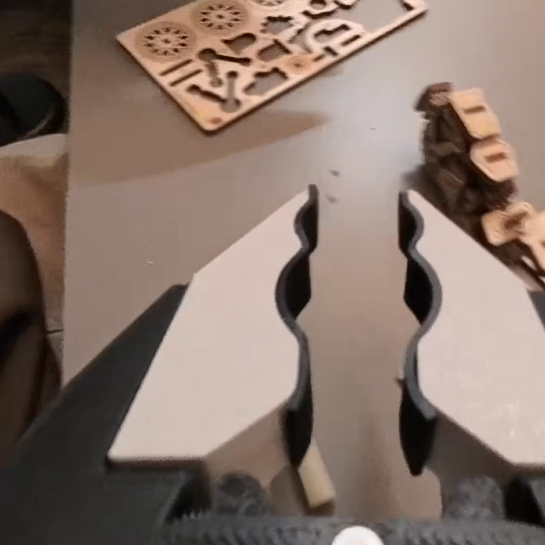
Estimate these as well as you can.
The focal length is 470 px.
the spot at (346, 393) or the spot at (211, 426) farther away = the spot at (346, 393)
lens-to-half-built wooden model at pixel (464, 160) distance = 18.7 centimeters
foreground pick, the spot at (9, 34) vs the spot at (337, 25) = the spot at (337, 25)
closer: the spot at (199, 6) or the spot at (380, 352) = the spot at (380, 352)
